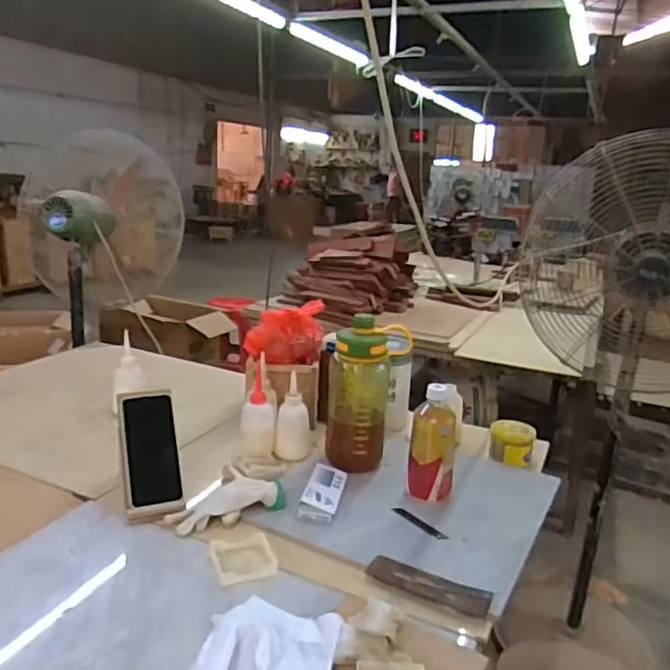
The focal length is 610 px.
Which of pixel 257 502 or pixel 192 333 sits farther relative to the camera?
pixel 192 333

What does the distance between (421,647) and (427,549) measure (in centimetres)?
19.7

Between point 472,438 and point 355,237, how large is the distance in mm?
1483

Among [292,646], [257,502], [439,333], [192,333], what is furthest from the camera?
[192,333]

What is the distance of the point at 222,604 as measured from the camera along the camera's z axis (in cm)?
73.2

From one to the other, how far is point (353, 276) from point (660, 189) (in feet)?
3.95

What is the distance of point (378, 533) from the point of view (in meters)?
0.88

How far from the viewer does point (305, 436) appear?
110.1cm

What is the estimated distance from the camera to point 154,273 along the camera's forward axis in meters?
2.02

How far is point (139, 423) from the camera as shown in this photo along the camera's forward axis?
0.94 m

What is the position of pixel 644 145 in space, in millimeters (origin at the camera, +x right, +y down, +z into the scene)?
(686, -421, 1350)

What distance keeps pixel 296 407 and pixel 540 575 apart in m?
1.47

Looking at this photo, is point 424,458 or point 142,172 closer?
point 424,458

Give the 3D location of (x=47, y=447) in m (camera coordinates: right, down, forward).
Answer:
(-0.540, 0.211, 1.142)

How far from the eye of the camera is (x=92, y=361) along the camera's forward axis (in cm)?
142.7

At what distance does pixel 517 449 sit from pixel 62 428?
0.89 m

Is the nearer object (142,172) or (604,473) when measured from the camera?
(604,473)

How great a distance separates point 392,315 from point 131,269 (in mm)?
999

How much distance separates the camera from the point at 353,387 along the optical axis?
1.09 m

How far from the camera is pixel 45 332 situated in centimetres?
248.7

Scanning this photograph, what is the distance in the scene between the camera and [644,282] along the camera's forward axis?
4.279 ft

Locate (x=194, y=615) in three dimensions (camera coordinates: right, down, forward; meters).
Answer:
(-0.163, 0.326, 0.708)

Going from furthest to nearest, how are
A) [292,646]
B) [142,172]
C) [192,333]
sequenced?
1. [192,333]
2. [142,172]
3. [292,646]
